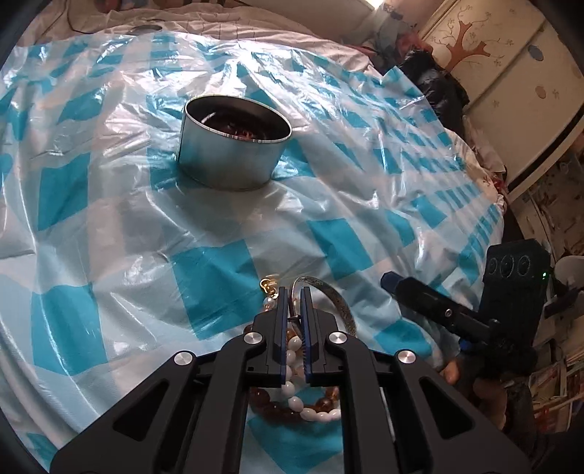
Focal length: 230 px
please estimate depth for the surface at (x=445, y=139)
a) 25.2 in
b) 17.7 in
a
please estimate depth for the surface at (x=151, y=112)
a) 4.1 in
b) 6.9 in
b
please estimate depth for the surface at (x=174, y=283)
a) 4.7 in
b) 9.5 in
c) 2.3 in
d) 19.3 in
a
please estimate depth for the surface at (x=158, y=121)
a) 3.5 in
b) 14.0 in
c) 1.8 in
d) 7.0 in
d
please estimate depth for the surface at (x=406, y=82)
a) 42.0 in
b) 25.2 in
b
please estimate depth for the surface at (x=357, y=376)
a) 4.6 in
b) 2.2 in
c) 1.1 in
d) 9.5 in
b
